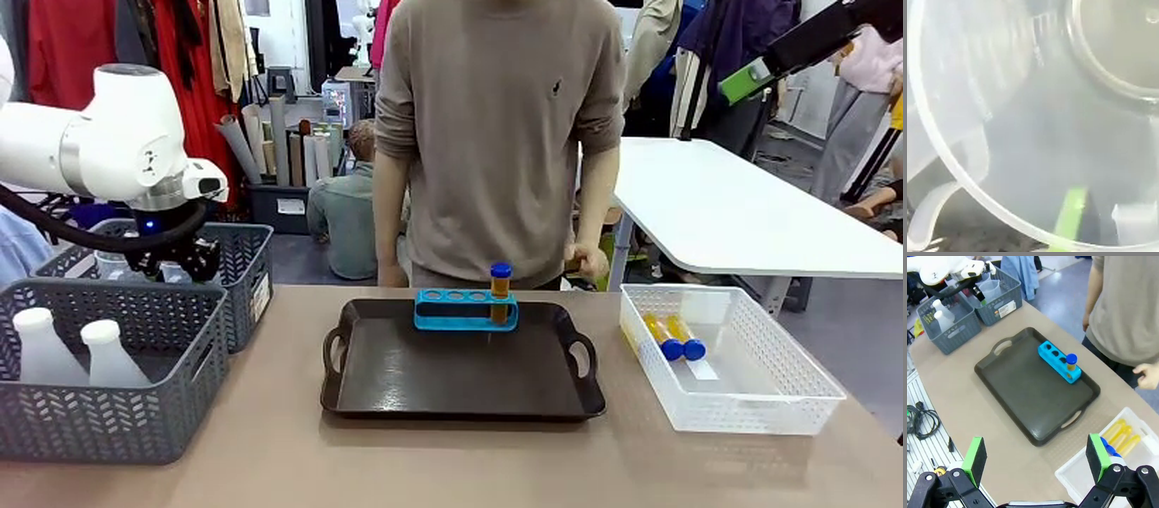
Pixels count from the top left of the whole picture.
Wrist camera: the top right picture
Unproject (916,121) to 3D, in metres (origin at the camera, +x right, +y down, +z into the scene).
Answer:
(-0.034, -0.001, 0.132)

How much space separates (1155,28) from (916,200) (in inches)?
7.11

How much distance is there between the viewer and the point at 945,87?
0.138 meters

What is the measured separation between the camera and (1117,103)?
0.220 metres

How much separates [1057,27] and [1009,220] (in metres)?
0.120

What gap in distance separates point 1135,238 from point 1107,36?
0.388 feet

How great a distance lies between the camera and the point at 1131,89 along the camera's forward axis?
0.215 m

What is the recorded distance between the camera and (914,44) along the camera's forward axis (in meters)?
0.118

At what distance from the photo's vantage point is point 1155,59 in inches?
8.10

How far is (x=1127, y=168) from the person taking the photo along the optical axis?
223 millimetres

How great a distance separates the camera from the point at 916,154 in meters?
0.141

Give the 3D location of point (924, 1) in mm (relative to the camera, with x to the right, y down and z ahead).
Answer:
(-29, -31, 113)

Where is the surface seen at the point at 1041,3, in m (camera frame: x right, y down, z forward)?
(0.003, -0.058, 0.216)

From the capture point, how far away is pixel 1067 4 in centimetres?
21.2

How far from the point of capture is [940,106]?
13.1cm

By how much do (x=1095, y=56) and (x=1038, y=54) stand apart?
28 mm

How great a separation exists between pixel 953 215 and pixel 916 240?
4.04 inches
